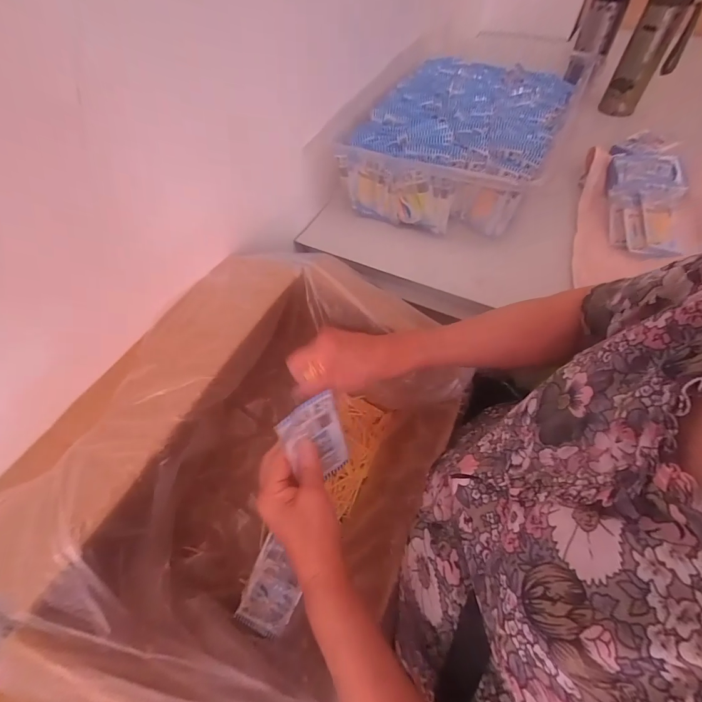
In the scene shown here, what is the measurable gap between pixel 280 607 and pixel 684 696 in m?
0.476

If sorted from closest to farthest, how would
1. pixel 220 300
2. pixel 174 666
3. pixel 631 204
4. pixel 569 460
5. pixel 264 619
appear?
pixel 569 460
pixel 174 666
pixel 220 300
pixel 264 619
pixel 631 204

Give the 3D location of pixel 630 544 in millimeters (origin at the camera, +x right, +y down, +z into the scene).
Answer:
(131, 90, 167)

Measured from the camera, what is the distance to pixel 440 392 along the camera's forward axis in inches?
18.59

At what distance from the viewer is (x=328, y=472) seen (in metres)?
0.391

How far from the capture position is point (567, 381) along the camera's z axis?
276 millimetres

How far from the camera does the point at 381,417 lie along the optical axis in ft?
2.111

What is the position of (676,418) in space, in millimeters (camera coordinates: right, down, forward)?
(161, 34, 177)

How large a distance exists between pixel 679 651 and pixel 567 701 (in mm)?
73

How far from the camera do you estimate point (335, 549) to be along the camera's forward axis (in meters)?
0.310

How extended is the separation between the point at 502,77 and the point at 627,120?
31.1 centimetres

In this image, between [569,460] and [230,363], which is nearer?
[569,460]

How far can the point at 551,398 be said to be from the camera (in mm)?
279

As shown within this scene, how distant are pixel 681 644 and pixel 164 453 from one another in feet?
1.139

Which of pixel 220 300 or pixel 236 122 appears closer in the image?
pixel 220 300

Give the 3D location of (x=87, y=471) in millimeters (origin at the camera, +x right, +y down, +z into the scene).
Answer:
(-227, 104, 307)

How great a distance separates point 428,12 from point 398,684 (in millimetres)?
1309

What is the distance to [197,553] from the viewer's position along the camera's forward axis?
511 millimetres

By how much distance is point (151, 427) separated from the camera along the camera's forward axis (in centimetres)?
32.1

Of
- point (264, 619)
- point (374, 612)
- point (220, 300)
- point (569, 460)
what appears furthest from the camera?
point (264, 619)

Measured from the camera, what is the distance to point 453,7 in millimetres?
992

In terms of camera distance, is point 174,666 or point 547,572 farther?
point 174,666

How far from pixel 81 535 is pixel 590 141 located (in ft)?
3.520
